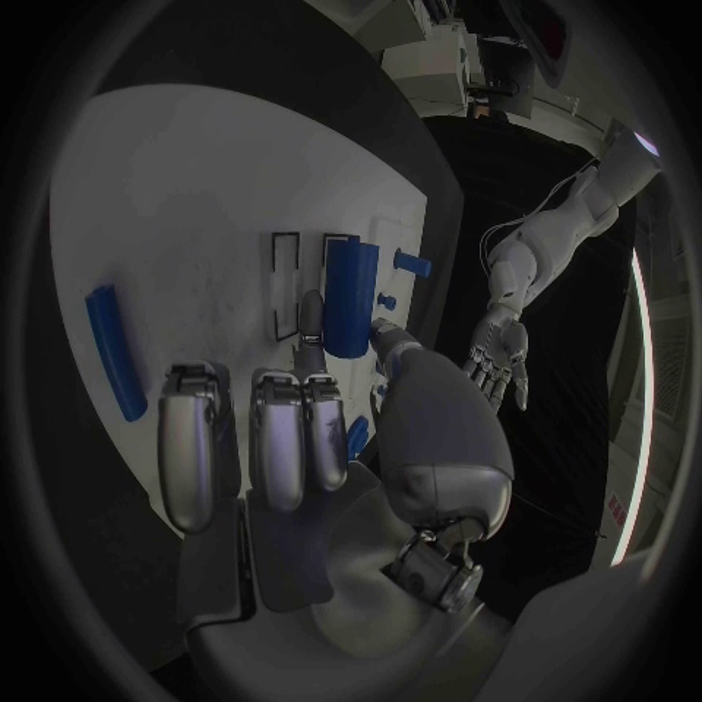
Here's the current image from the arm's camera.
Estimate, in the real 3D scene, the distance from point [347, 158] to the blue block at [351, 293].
approximately 0.102 meters

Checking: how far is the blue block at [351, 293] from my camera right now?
approximately 0.109 meters

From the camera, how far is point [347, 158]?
approximately 0.131 meters

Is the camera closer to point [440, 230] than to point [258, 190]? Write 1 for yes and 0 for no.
0

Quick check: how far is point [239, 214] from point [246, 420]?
approximately 0.114 meters

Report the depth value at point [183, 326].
approximately 0.084 meters

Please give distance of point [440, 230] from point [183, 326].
approximately 0.461 meters

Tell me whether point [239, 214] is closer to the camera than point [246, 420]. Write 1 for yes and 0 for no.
1

